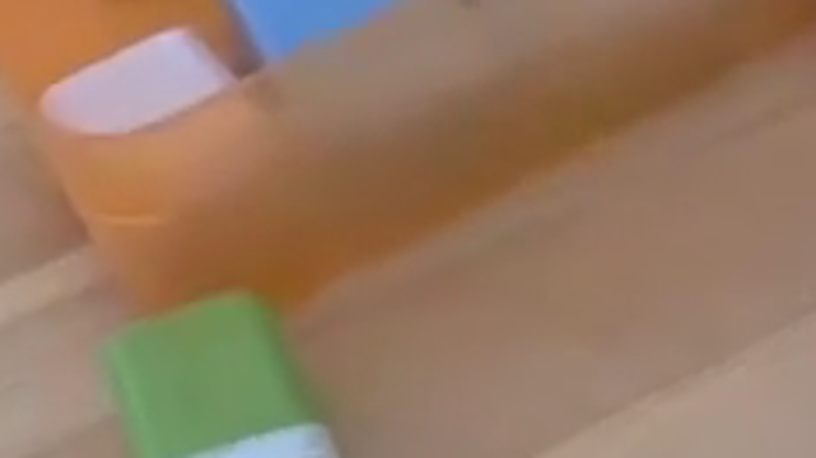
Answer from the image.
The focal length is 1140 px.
If only the left half of the picture were blacked out, would the green block located at (204, 375) be mostly blacked out too?
1. no
2. yes

2. yes

The green block located at (204, 375) would end up on which side, right or left, if the picture were turned through 180°?
1. right
2. left

1. right

